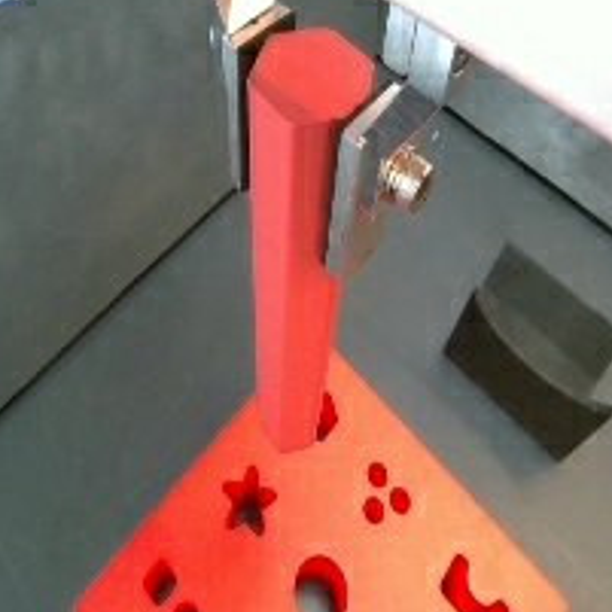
1. So which is further, the hexagon rod @ (296,245) or pixel (513,31)?
(1) pixel (513,31)
(2) the hexagon rod @ (296,245)
(2) the hexagon rod @ (296,245)
2. So which is further, pixel (394,38) or pixel (531,427)?
(1) pixel (394,38)
(2) pixel (531,427)
(2) pixel (531,427)
3. So which is further, pixel (95,446) or pixel (184,105)?
(1) pixel (95,446)
(2) pixel (184,105)
(2) pixel (184,105)
4. How far is pixel (537,421) from me, looking through this camera?
(1) 833 mm
(2) 419 mm
(2) 419 mm
5. Tell me the distance between the hexagon rod @ (296,245) and pixel (178,467).
(1) 556 mm
(2) 1071 mm
(3) 2066 mm
(4) 288 mm
(4) 288 mm
6. Along the viewing direction, how far away is pixel (178,467)?
(1) 387 mm
(2) 674 mm
(3) 1176 mm
(1) 387 mm
7. How far does pixel (95,446) sit from pixel (531,427)?
(1) 373 mm
(2) 248 mm
(1) 373 mm
